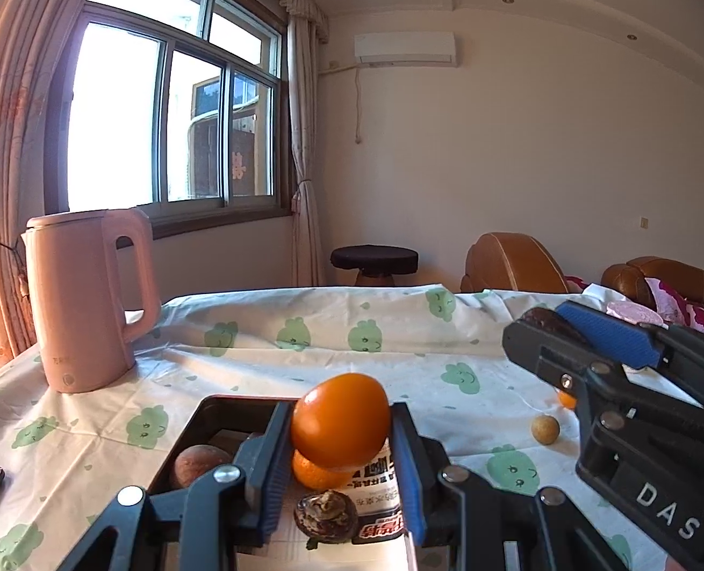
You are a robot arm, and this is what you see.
deeper object, the pink kettle at (84, 303) vs the dark wrinkled fruit at (324, 515):
The pink kettle
deeper object, the smooth orange fruit at (339, 429) vs the small tan fruit at (545, 429):
The small tan fruit
deeper object, the dark metal box at (213, 410) vs the point at (336, 352):
The point at (336, 352)
deeper object, the cloth-covered table at (329, 338) vs the brown round fruit at (194, 461):
The cloth-covered table
deeper object, the point at (317, 366) vs the point at (374, 129):
The point at (374, 129)
deeper object, the point at (548, 357) vs the point at (185, 315):
The point at (185, 315)
estimated depth of the point at (165, 382):
32.1 centimeters
